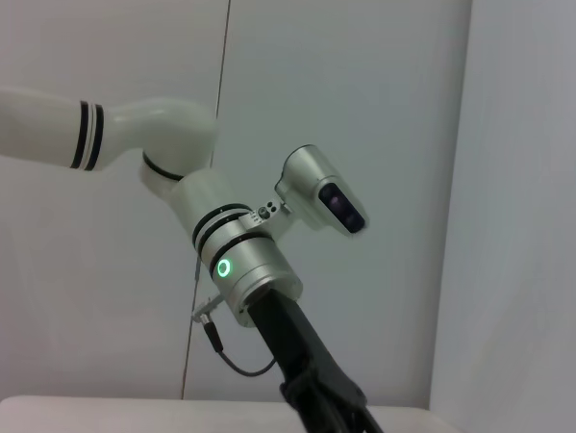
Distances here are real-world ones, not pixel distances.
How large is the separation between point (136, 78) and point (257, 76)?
0.14m

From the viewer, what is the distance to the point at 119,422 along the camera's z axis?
0.62 meters

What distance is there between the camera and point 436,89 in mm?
779

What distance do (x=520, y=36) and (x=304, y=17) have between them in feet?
0.84

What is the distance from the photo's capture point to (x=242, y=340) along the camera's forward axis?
741 mm

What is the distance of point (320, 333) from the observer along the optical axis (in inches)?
30.18

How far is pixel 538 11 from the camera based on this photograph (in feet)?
2.17

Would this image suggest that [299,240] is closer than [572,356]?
No

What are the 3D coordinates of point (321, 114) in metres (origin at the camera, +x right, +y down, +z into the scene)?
(0.043, -0.131, 0.742)

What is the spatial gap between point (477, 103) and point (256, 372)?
17.54 inches

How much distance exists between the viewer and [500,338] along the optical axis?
0.68m

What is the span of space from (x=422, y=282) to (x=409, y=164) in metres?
0.16

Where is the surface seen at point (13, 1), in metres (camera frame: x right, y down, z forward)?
(-0.298, -0.234, 0.641)

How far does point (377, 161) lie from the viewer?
2.516ft

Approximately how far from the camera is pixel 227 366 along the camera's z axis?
0.74 metres

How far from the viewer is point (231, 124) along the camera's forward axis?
2.340 ft

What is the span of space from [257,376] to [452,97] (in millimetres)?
451

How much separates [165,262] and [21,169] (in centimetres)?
19.1

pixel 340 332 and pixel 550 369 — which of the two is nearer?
pixel 550 369

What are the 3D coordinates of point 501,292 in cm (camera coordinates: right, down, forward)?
(24.8, 8.8, 68.0)

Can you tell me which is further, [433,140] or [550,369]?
[433,140]
